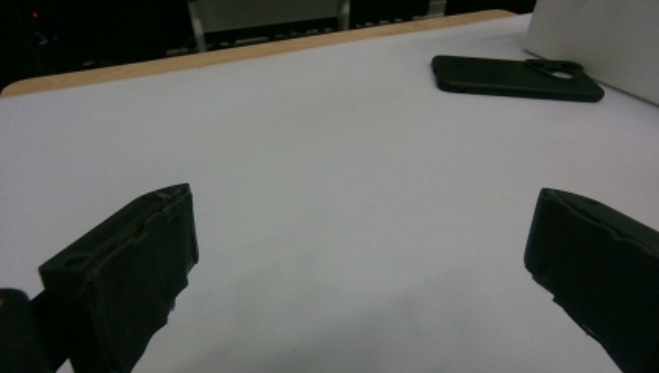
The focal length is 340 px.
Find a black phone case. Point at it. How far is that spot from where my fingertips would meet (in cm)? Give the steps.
Where the fingertips would meet: at (358, 209), depth ≈ 11.4 cm
Black phone case: at (547, 80), depth ≈ 34.9 cm
Forward = object depth − fingertip depth = 34.9 − 11.4 = 23.5 cm
Right of the fingertips ≈ 21.8 cm
Down from the fingertips ≈ -11.9 cm
Distance = √(forward² + right² + down²) = √(23.5² + 21.8² + (-11.9)²) = 34.2 cm
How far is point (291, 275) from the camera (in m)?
0.18
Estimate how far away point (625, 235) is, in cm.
6.5
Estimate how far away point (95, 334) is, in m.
0.06
